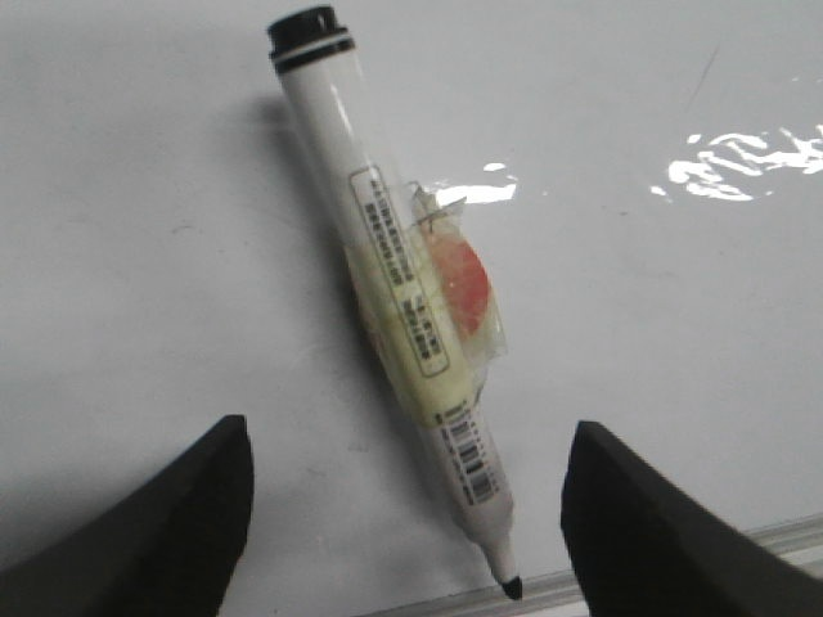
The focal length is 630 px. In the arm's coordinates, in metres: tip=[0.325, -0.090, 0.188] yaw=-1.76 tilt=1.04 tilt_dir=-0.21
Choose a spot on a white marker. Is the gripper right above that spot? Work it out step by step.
White marker: pixel (404, 305)
Where the gripper would land: (393, 560)
Gap right in the picture: about -0.002 m
Gap up in the picture: about 0.028 m
Picture right, in the arm's axes = (cos(yaw), sin(yaw)) = (cos(-1.76), sin(-1.76)) = (-0.188, -0.982)
Picture up, in the arm's axes = (-sin(yaw), cos(yaw)) = (0.982, -0.188)
Move = gap right * picture right + gap up * picture up = -0.002 * (-0.188, -0.982) + 0.028 * (0.982, -0.188) = (0.028, -0.003) m
Goal = tip + move = (0.325, -0.090) + (0.028, -0.003) = (0.353, -0.093) m
Distance to move = sqrt(0.028^2 + (-0.003)^2) = 0.028 m
Lined up (within 0.02 m)? 0.028 >= 0.02, so no
